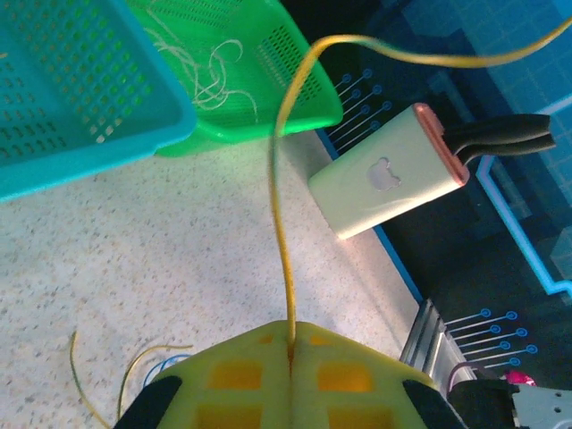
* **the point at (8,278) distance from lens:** 9.1 in
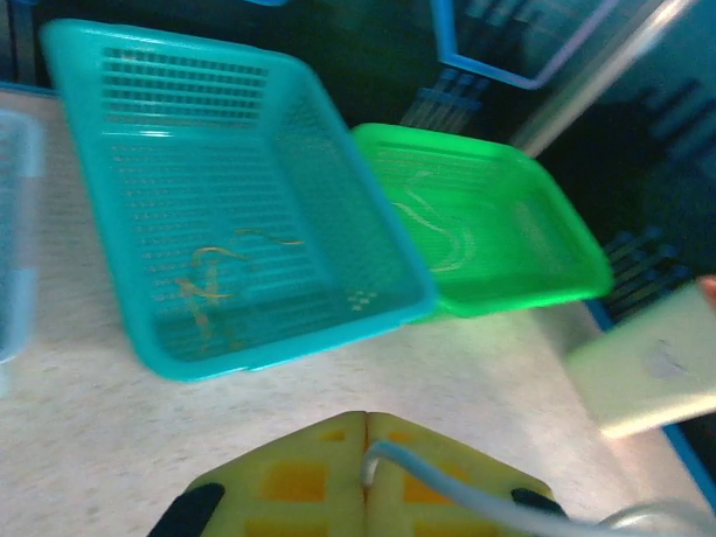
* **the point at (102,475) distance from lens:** 12.4 in
